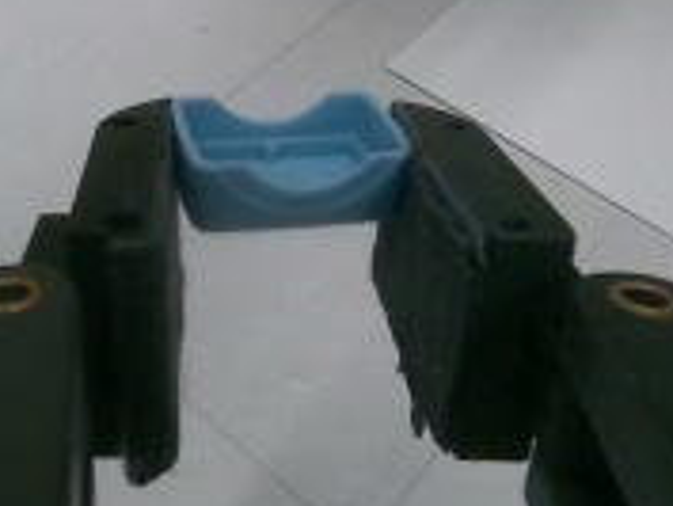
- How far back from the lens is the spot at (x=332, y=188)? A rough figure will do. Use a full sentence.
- From where the picture was taken, the spot at (x=332, y=188) is about 104 mm away.
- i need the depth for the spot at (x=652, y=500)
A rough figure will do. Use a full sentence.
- The spot at (x=652, y=500) is at a depth of 67 mm.
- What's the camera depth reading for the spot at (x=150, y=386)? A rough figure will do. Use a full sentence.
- The camera's distance to the spot at (x=150, y=386) comes out to 83 mm.
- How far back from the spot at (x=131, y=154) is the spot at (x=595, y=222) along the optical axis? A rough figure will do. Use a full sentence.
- The difference in camera distance, the spot at (x=595, y=222) minus the spot at (x=131, y=154), is 102 mm.
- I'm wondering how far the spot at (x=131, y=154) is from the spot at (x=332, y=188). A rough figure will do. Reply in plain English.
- Straight-line distance, the spot at (x=332, y=188) to the spot at (x=131, y=154): 25 mm.
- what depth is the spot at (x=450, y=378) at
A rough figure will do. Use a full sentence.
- From the lens, the spot at (x=450, y=378) is about 91 mm away.
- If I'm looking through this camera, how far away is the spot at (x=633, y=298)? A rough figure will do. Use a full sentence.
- The estimated depth of the spot at (x=633, y=298) from the camera is 85 mm.
